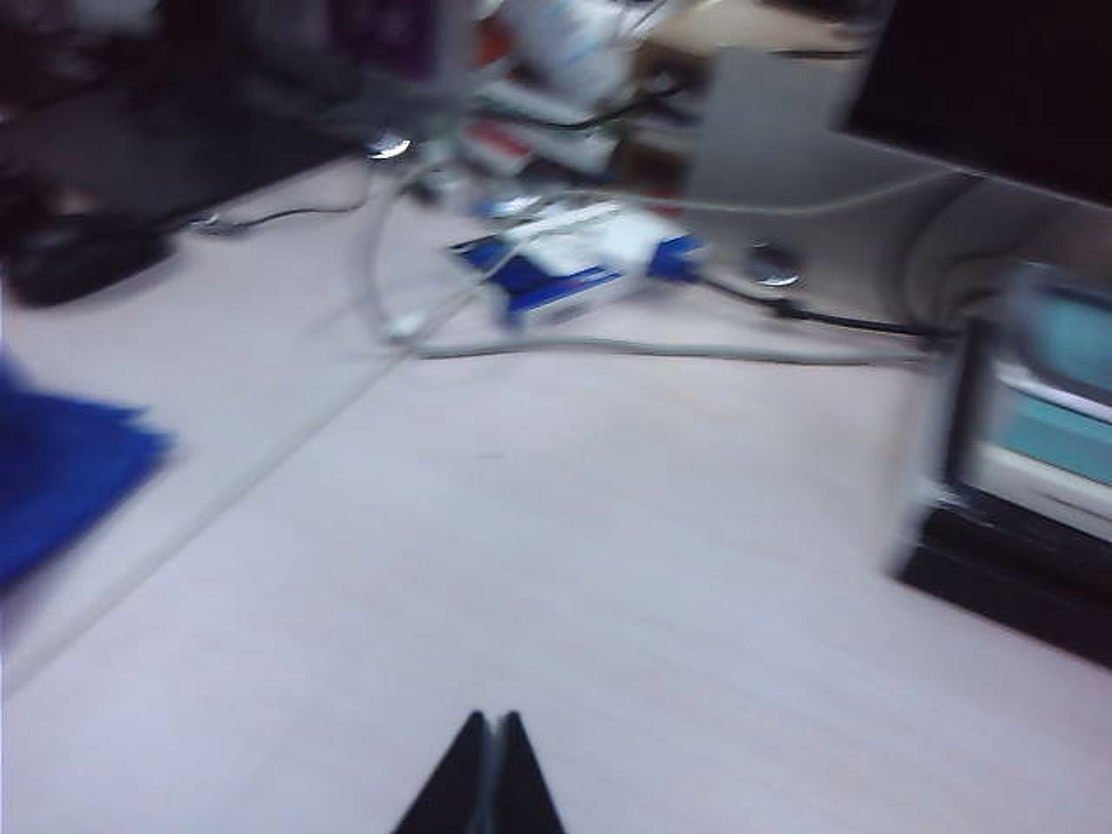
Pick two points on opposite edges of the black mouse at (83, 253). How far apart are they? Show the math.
True span ≈ 5.3 cm
Edges: (68, 216), (97, 288)
Span in the image = √((97 - 68)² + (288 - 216)²) = 78 px
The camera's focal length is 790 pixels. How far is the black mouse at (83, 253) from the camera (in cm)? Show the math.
Distance from the camera = focal length · true span / span in the image = 790 · 5.3 / 78 = 53.7 cm
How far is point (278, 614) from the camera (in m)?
0.36
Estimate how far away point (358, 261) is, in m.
0.60
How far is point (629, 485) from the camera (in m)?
0.45
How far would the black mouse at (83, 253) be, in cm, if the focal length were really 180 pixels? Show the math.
Distance from the camera = focal length · true span / span in the image = 180 · 5.3 / 78 = 12.2 cm
